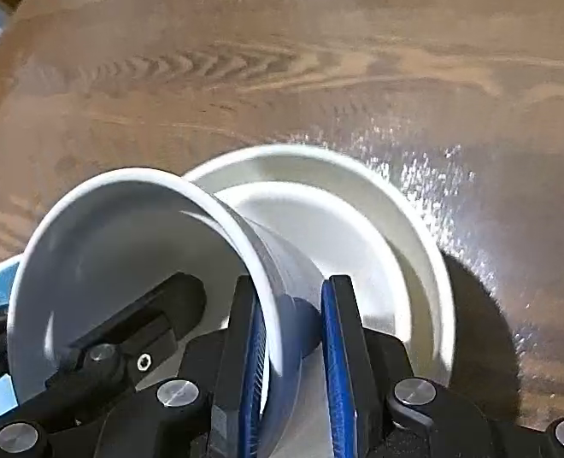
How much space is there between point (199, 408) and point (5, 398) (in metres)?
0.261

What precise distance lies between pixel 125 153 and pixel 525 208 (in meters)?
0.238

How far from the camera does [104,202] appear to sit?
0.434 ft

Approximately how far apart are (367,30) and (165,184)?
196mm

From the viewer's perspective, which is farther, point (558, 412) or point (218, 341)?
point (558, 412)

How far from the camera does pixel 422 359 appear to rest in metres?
0.150

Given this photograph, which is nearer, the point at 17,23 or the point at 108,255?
the point at 108,255

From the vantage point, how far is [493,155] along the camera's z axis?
21.7 cm

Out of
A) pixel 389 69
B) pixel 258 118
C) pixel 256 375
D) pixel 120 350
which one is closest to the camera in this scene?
pixel 256 375

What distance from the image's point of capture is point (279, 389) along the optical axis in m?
0.100

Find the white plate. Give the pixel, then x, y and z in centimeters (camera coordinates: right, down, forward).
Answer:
(381,247), at (3.2, 0.6, 16.8)

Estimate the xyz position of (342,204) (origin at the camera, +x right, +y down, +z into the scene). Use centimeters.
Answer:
(2.0, -0.8, 17.8)

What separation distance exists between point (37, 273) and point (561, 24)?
0.251 meters

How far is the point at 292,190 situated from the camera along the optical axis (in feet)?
0.609

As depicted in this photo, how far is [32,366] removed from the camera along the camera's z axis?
5.19 inches

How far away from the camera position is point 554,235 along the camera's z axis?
19.3 cm

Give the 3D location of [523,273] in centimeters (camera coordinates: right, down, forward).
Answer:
(9.5, 2.0, 19.4)

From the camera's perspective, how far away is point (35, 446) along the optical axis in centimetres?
7.0
